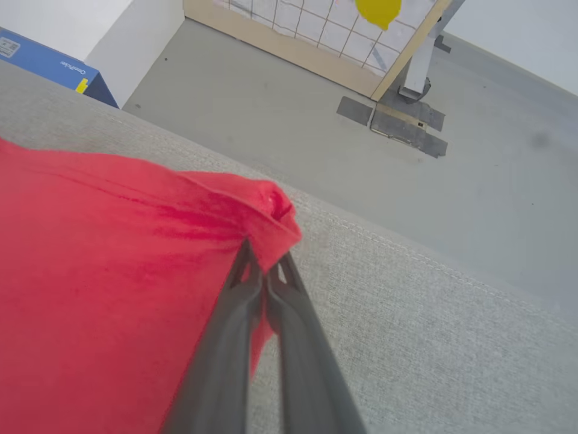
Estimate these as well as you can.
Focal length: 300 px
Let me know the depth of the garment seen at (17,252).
Looks like 6.6 in.
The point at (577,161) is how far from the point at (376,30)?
Straight line: 24.6 in.
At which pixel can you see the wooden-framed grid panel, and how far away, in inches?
(323,36), 23.1 in
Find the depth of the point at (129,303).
Depth: 6.6 in.
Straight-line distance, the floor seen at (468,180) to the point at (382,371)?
Straight line: 24.4 in.
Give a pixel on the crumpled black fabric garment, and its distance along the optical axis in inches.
I can't spot any crumpled black fabric garment.
